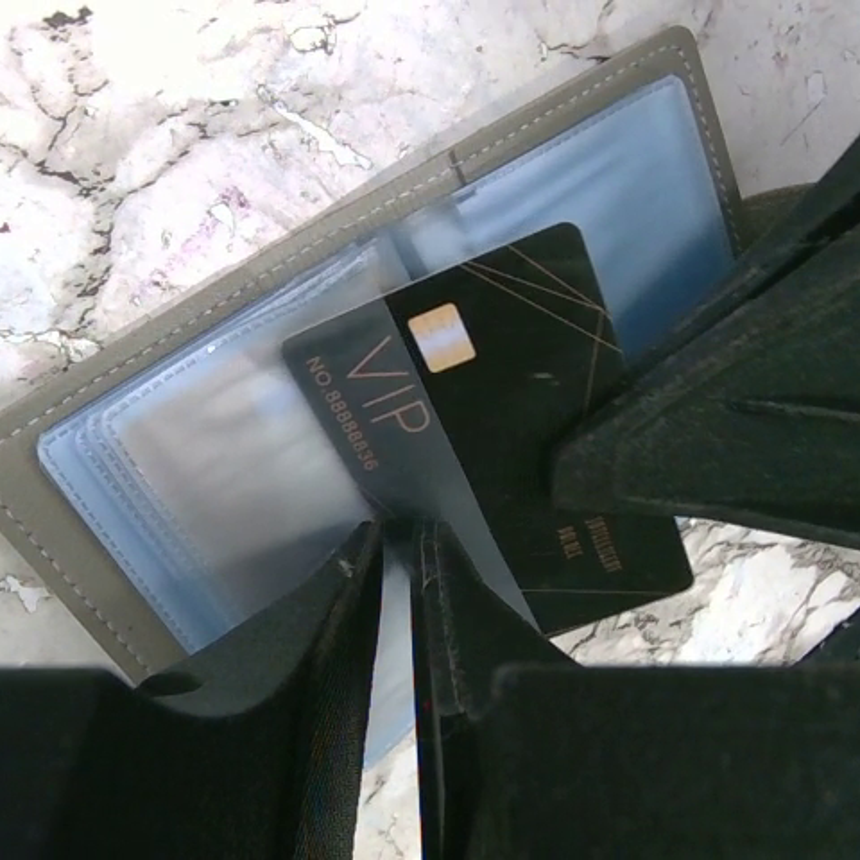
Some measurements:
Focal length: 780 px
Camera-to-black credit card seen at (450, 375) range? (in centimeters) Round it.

14 centimetres.

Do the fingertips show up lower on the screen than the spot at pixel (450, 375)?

Yes.

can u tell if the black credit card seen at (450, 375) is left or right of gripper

Right.

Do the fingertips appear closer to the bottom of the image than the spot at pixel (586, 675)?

No.

